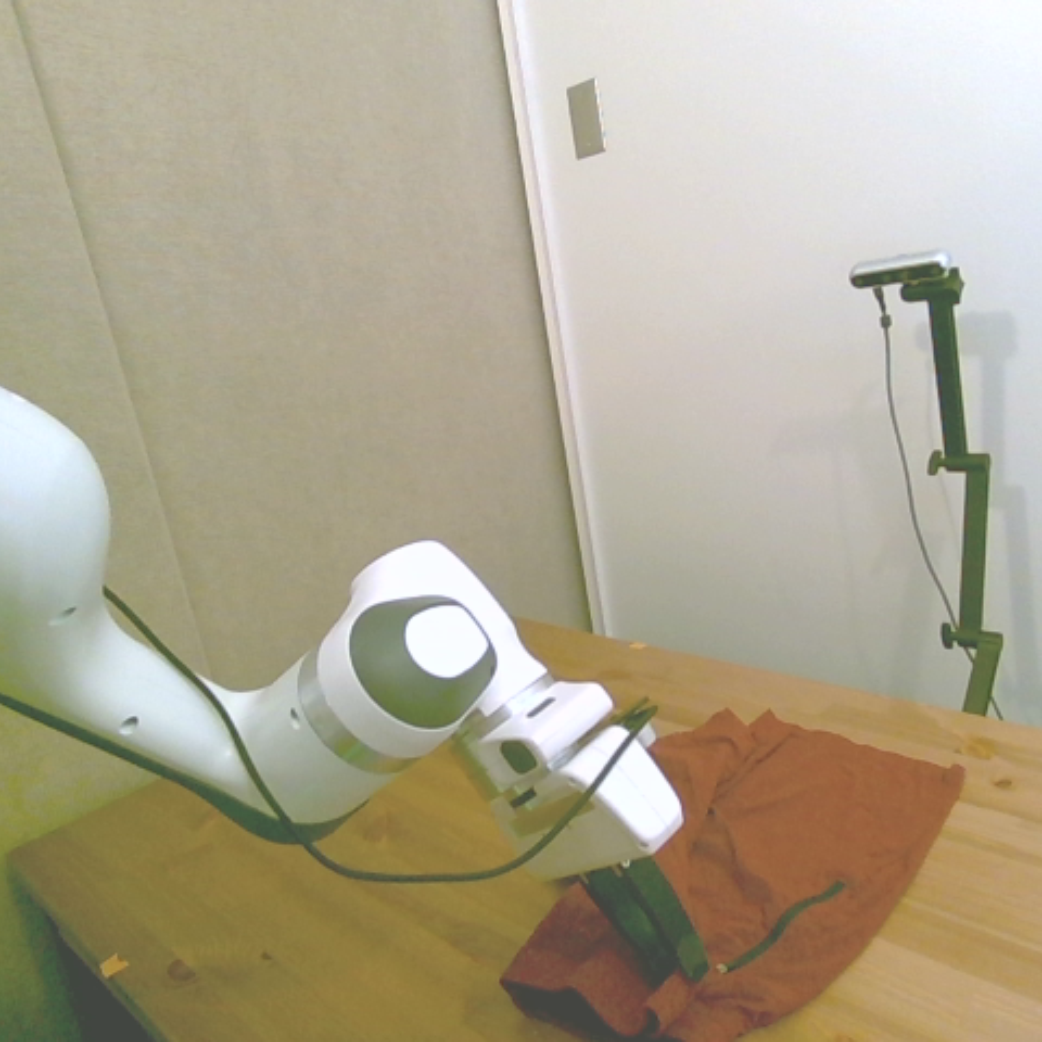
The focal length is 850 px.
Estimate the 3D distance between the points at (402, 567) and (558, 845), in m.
0.22
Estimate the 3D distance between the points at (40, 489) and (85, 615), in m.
0.08
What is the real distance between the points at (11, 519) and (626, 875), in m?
0.40
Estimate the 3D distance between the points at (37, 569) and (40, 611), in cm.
2.4
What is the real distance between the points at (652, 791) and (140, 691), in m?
0.30
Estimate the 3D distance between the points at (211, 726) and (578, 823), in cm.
23.2
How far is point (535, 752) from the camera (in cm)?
51.4
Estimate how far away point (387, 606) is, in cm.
49.8
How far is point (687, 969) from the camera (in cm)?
55.5
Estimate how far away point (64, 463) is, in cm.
37.9
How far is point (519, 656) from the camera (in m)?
0.58
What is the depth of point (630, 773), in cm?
51.2
